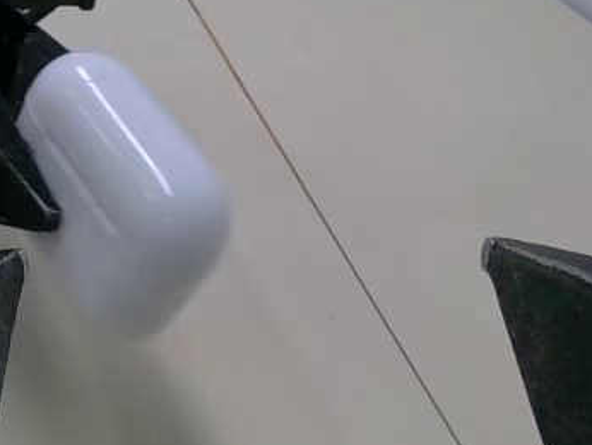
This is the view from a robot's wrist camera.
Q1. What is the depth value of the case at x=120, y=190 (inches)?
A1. 4.3

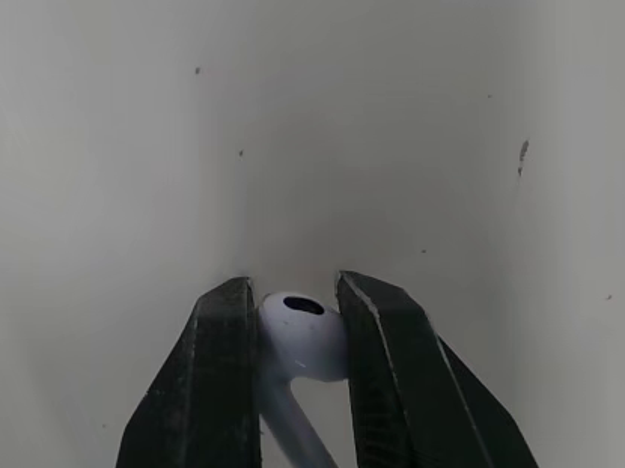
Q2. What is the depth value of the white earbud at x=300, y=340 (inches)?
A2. 3.5

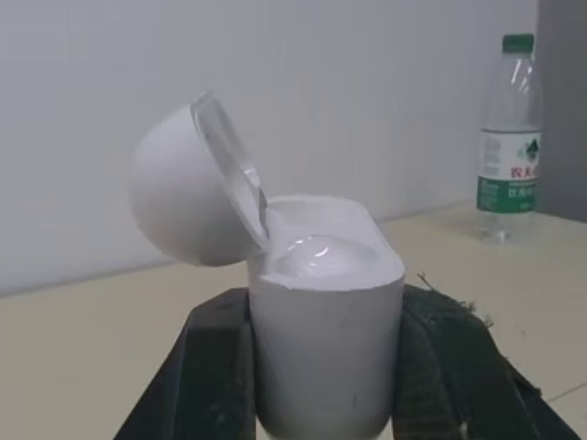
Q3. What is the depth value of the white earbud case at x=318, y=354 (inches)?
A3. 3.1

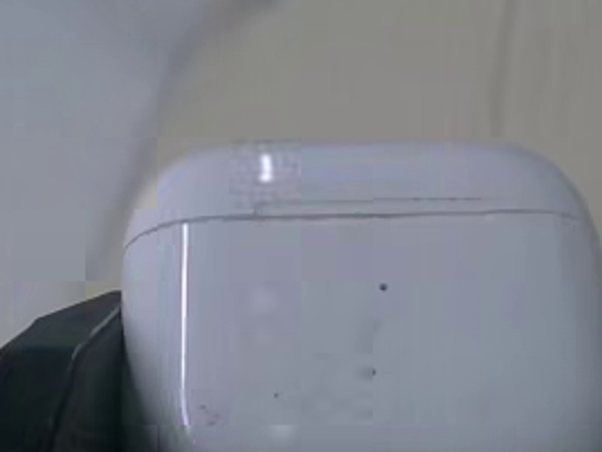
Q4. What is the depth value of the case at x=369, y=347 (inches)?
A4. 3.3

